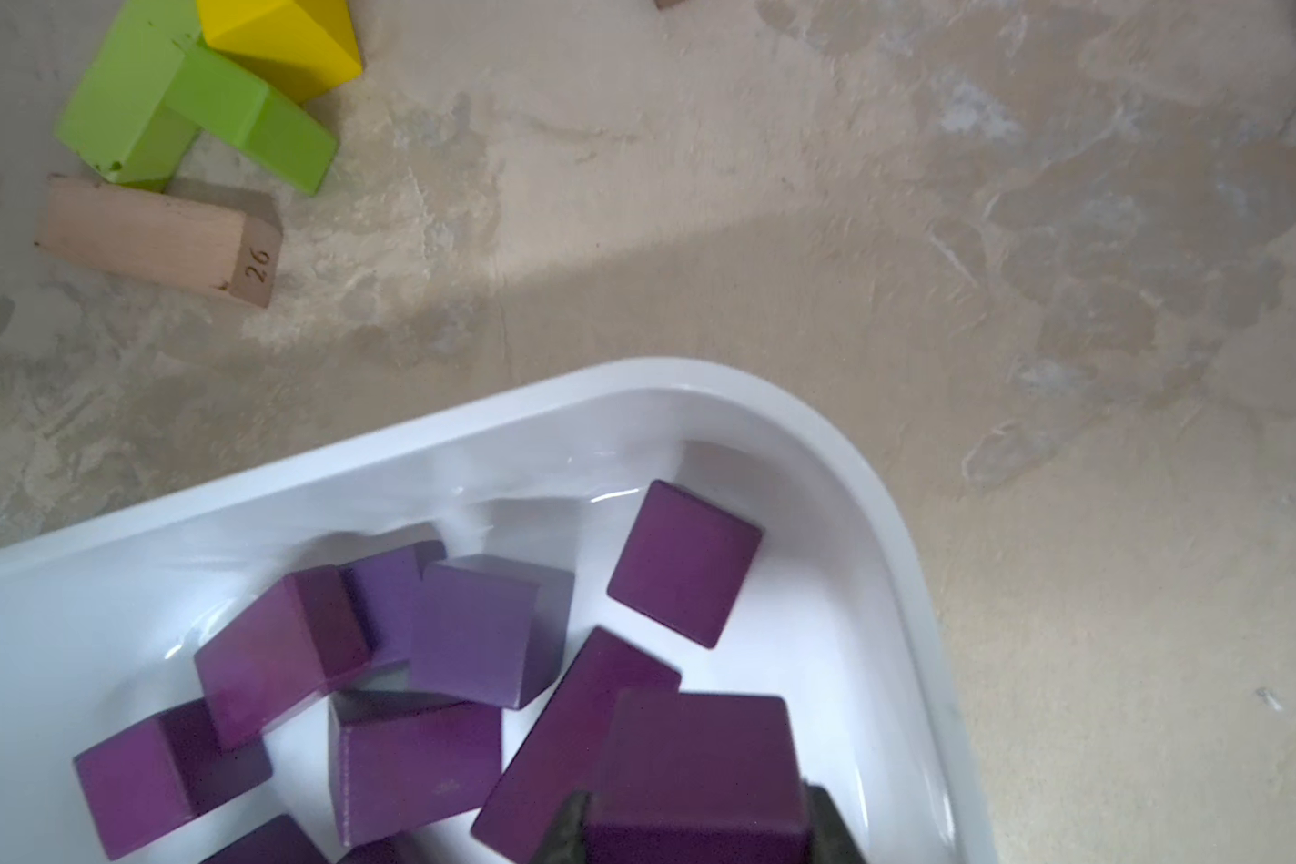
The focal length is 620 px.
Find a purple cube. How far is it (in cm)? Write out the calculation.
Position in the image: (694, 830)
Edge pixels: (585, 842), (807, 852)
Size in pixels = √((807 - 585)² + (852 - 842)²) = 222 px
Physical size ≈ 2.9 cm
Distance from the camera = focal length · physical size / size in pixels = 620 · 2.9 / 222 = 8.1 cm
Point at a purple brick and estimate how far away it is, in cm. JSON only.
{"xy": [549, 770], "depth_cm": 15.7}
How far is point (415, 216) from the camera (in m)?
0.194
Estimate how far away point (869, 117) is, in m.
0.175
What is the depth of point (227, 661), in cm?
17.6
